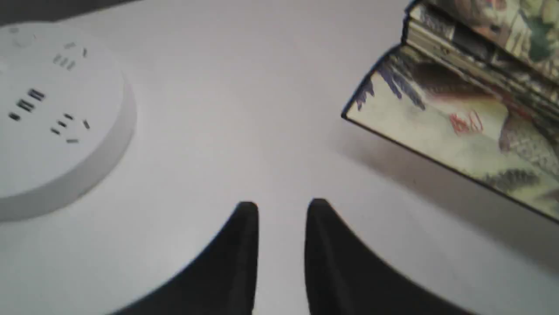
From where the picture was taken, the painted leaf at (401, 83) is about 0.227 meters away.
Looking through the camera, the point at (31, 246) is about 0.260 meters away.
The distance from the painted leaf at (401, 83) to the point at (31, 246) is 0.256 meters.
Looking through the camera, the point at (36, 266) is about 0.254 meters away.
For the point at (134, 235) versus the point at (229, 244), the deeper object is the point at (134, 235).
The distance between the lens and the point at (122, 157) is 0.290 meters.
